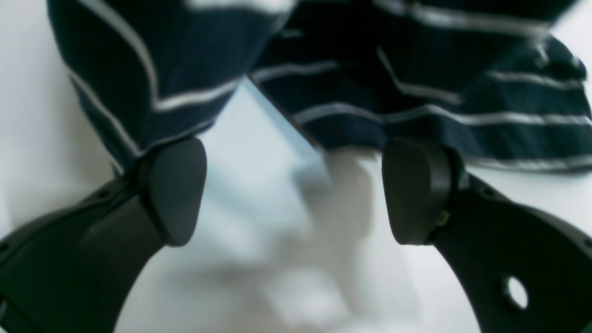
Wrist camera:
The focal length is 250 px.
The z-distance from the camera to the point at x=588, y=17 is 7 inches.
Between the point at x=466, y=274 and the point at x=56, y=70, the distance is 8 inches.
From where the picture was taken, the point at x=70, y=222 is about 2 inches away.
Between the point at x=457, y=199 and the point at x=56, y=70, the one closer to the camera is the point at x=457, y=199.
The point at x=262, y=109 is at a depth of 6 inches.
Looking through the camera, the point at x=466, y=274 is about 3 inches away.
